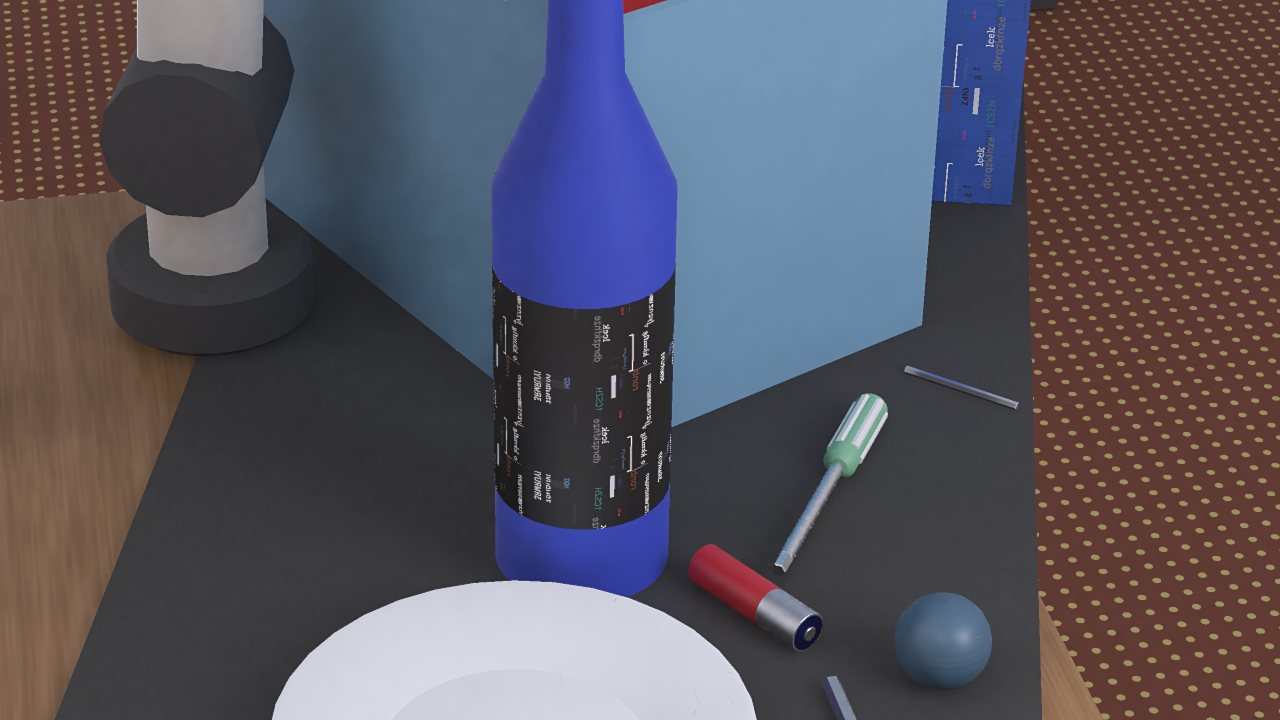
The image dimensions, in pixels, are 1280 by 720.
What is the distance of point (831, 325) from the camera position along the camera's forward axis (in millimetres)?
1467

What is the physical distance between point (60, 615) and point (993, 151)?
0.561 m

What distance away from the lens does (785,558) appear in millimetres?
1327

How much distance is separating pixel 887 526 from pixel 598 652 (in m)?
0.166

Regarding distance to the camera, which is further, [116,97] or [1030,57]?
[1030,57]

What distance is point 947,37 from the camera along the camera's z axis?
1558mm

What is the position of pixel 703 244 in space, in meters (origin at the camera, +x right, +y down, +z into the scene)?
(0.029, -0.052, 1.387)

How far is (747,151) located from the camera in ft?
4.516

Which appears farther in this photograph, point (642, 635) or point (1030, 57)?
point (1030, 57)

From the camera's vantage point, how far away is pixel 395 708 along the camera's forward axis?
124.8cm

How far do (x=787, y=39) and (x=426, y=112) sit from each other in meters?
0.182

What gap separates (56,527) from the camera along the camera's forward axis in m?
1.360

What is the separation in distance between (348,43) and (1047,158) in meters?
1.920

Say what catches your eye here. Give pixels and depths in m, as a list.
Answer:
- ball (943, 641): 1.246 m
- screwdriver (837, 466): 1.385 m

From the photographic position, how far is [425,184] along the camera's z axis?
1455mm

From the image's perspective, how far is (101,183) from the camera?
3224 millimetres

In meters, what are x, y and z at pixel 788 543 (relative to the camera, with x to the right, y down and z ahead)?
(0.065, 0.080, 1.335)

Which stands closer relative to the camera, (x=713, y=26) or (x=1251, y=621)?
(x=713, y=26)
